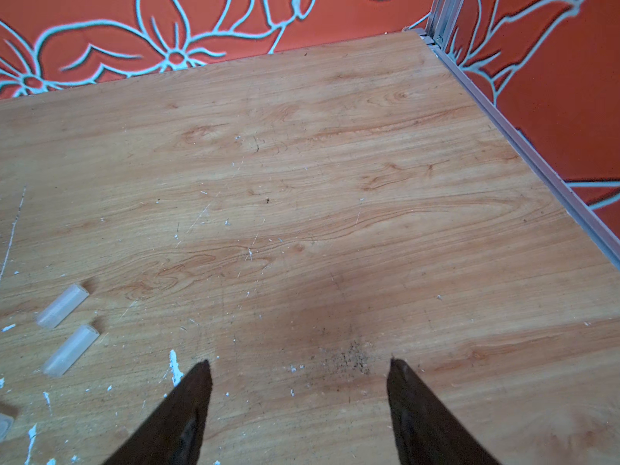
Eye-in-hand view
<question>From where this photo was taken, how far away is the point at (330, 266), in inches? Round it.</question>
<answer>9 in</answer>
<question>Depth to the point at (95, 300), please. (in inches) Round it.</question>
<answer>9 in</answer>
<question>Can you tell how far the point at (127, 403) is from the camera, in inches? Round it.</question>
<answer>7 in</answer>
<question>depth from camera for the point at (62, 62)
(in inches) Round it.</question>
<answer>15 in</answer>
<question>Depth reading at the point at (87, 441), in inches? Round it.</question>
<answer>7 in</answer>
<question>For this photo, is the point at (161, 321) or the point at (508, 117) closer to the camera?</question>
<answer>The point at (161, 321)</answer>
